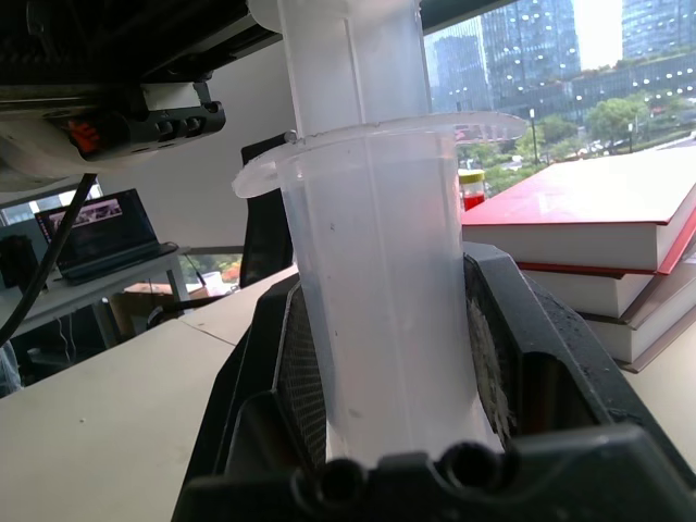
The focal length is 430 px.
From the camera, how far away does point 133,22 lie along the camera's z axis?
3.65 inches

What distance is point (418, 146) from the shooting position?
7.4cm

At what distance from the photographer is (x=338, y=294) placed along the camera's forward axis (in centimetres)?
8.0

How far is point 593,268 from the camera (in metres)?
0.272

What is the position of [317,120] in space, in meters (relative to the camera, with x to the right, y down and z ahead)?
(-0.005, -0.026, 0.079)

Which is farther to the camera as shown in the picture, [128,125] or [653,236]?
[653,236]

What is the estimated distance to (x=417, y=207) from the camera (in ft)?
0.249

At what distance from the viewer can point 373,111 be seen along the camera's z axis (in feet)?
0.252

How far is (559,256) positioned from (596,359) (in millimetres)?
249

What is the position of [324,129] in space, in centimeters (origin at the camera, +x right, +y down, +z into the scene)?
(-0.3, -2.4, 7.9)

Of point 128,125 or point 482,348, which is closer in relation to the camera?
point 482,348

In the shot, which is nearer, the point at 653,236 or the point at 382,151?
the point at 382,151

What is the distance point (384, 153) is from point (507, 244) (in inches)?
10.20

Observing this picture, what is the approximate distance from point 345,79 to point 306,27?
1.1cm

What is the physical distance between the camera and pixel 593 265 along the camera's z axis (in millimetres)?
274

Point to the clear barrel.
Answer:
(378, 272)

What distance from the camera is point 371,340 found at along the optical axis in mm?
82

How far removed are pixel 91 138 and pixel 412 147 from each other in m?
0.110
